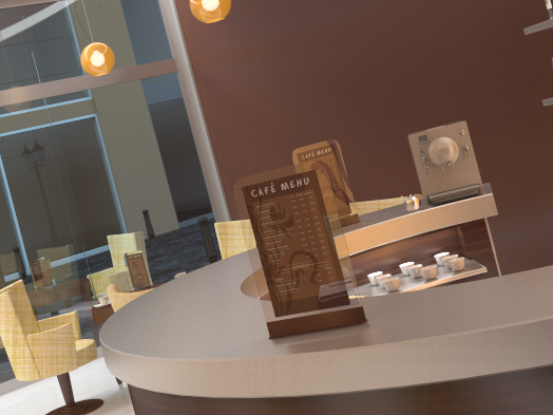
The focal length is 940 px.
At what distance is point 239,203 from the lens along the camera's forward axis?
2391mm

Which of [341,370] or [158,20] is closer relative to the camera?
[341,370]

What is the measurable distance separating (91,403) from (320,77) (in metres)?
3.33

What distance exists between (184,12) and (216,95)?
942 mm

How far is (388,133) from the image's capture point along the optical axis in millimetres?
7576

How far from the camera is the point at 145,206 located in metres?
9.22

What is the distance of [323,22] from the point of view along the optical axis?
25.9 ft

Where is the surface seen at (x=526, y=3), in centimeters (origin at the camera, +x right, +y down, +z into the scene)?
(152, -125, 581)

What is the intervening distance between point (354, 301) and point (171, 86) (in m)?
7.47

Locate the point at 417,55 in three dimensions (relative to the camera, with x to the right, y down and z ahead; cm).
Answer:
(105, -113, 703)

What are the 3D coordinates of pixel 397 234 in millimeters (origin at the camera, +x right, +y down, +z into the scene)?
(542, 121, 4304)

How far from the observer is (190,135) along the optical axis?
963cm

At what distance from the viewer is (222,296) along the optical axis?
3.29 m

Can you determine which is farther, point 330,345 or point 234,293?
point 234,293

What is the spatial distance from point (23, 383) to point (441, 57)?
4591 millimetres

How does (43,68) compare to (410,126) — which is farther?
(43,68)

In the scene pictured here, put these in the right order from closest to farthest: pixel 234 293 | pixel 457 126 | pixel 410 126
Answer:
pixel 234 293 < pixel 457 126 < pixel 410 126

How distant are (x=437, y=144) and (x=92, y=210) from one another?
5138 millimetres

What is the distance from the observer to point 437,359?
203cm

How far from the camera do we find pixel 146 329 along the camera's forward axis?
2.99 metres

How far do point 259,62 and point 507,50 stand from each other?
3.11 meters

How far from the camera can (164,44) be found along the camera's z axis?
953 centimetres

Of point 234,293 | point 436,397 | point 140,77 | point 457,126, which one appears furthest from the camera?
point 140,77
